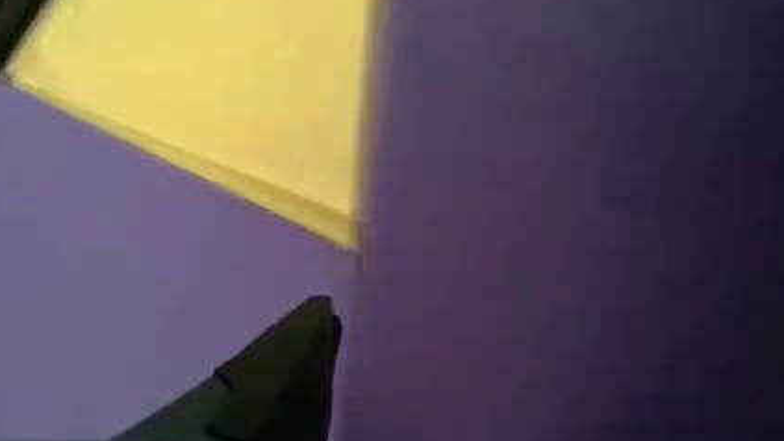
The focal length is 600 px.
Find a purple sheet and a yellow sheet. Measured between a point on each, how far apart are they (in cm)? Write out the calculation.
Purple sheet: at (69, 277), depth: about 33.9 cm
Yellow sheet: at (197, 43), depth: about 37.2 cm
Gap across the image: about 15.6 cm
Depth gap = 37.2 - 33.9 = 3.3 cm
Total distance = sqrt(gap across the image^2 + depth gap^2) = sqrt(15.6^2 + 3.3^2) = 15.9 cm
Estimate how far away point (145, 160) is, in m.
0.355
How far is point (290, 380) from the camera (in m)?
0.072
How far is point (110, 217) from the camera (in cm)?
34.8
